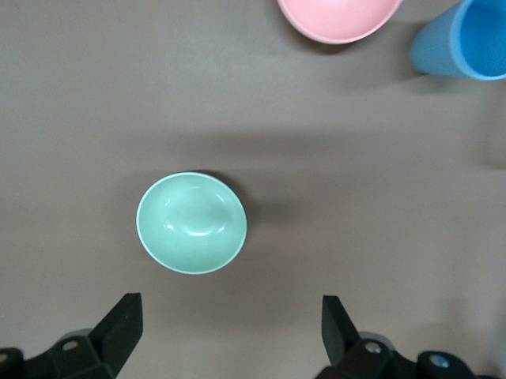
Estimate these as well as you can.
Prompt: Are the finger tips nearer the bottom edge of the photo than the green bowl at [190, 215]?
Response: yes

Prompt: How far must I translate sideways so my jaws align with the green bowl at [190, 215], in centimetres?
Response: left by 7.4 centimetres

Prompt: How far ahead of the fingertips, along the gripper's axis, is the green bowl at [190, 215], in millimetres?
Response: 257 millimetres

